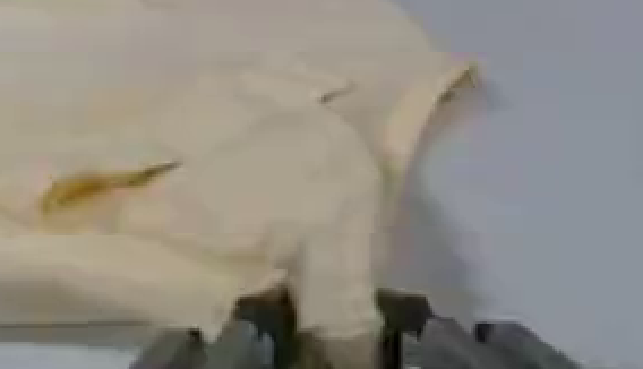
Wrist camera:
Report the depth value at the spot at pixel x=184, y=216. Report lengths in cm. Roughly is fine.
25 cm
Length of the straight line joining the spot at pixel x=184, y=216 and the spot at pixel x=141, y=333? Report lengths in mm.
42 mm
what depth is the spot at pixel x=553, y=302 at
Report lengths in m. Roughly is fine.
0.24 m
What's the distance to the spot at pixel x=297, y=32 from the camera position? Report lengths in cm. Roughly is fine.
40 cm
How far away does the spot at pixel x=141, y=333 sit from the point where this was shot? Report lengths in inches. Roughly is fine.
9 in
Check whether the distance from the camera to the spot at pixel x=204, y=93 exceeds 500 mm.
No
